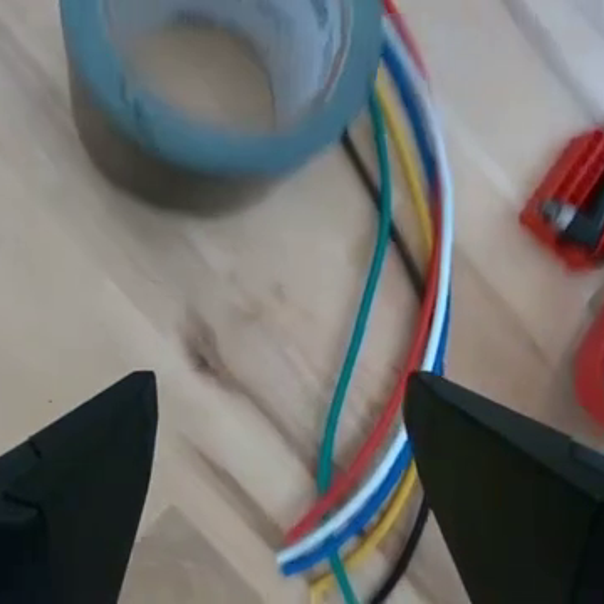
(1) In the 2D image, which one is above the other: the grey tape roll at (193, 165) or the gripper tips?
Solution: the grey tape roll at (193, 165)
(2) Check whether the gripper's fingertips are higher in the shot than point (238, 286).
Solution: no
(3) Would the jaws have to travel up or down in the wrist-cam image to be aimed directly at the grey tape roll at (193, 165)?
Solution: up
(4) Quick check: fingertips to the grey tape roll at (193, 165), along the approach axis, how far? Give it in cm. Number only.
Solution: 7.9
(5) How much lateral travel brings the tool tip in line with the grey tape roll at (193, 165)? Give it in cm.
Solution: left by 2.5
